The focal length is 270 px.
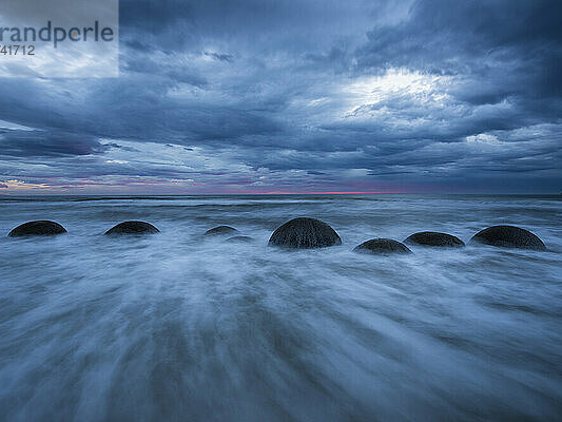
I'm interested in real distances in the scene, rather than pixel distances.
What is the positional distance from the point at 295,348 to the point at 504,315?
2.34m

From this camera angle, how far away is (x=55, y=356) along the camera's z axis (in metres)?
2.15

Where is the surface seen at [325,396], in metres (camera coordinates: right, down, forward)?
(0.28, 1.19, 1.74)

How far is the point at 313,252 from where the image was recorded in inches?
229

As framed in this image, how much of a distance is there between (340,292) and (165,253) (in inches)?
163

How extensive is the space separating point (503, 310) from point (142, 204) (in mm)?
31011

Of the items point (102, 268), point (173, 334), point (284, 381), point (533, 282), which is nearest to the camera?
point (284, 381)

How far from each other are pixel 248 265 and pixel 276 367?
3.00 meters

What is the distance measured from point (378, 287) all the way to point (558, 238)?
794 centimetres

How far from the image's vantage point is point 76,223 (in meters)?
12.5

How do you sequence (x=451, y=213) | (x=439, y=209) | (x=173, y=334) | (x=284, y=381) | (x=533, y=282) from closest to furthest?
(x=284, y=381), (x=173, y=334), (x=533, y=282), (x=451, y=213), (x=439, y=209)

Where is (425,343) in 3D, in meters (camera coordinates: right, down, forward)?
(1.26, 1.16, 2.37)

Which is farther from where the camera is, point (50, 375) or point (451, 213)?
point (451, 213)

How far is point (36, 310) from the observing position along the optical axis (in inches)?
119

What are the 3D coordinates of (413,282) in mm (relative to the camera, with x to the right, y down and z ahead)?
(1949, 1053, 3990)

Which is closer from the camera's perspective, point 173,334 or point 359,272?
point 173,334

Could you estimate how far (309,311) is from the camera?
121 inches

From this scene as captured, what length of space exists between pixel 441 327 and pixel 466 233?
325 inches

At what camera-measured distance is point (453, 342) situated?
2.39 m

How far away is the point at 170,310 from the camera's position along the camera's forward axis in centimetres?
304

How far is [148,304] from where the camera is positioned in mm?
3232

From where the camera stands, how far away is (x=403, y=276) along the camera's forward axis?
13.9 feet

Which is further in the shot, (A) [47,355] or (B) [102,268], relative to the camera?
(B) [102,268]
